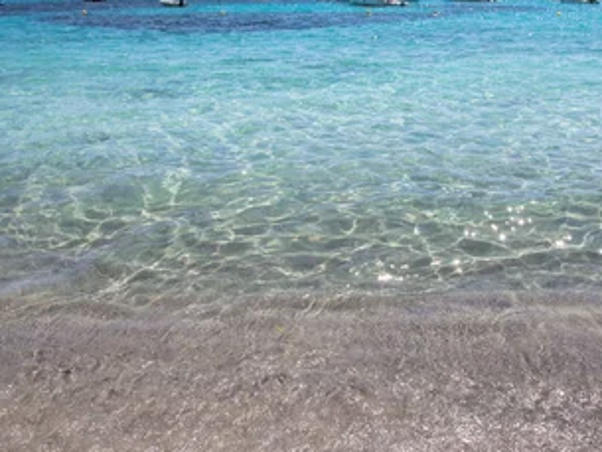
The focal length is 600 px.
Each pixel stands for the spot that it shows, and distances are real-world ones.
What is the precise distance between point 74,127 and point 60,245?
8536mm

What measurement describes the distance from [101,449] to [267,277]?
10.8ft

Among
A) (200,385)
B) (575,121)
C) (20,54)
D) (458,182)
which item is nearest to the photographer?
(200,385)

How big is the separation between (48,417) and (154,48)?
121 ft

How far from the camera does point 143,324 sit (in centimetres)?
684

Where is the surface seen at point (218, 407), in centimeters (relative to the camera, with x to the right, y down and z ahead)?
(-70, 158, 529)

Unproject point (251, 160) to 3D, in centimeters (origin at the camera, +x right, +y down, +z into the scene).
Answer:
(-99, -138, 1297)

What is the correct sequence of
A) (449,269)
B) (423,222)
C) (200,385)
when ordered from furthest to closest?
(423,222) → (449,269) → (200,385)

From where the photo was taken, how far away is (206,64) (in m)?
30.7

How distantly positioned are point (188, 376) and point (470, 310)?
10.2ft

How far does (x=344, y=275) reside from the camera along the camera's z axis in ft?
25.3

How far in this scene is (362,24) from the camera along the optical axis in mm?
61598

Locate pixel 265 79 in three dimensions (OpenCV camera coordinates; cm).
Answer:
(-134, -593, 2484)

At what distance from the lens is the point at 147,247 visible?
8.85 m

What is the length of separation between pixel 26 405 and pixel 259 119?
12.5 metres

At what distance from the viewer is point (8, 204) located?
428 inches

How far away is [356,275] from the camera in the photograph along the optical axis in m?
7.68

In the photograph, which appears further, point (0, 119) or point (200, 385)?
point (0, 119)

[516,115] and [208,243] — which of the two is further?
[516,115]

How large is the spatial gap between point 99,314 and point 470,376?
423cm

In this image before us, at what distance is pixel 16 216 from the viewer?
10258 millimetres

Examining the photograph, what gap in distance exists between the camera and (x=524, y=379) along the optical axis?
17.4ft

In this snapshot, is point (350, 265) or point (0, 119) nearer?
point (350, 265)
